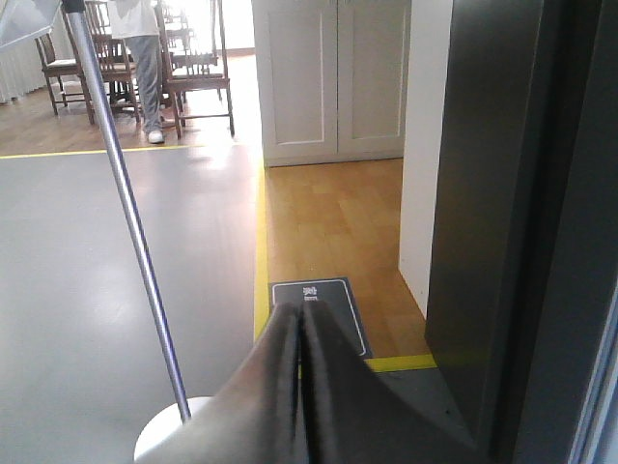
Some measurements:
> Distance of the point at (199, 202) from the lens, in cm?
About 259.4 cm
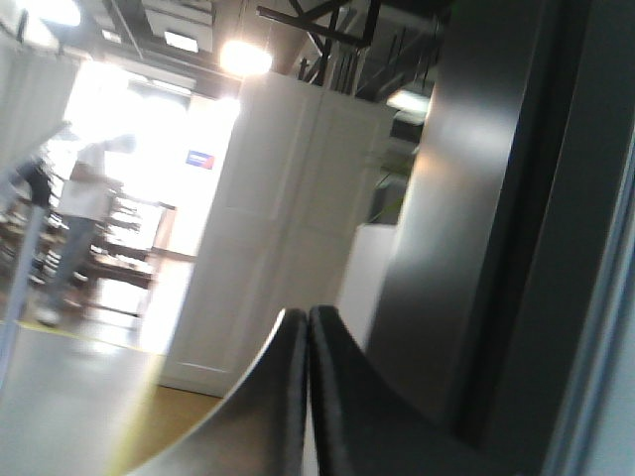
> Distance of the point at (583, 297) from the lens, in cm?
About 37.8 cm
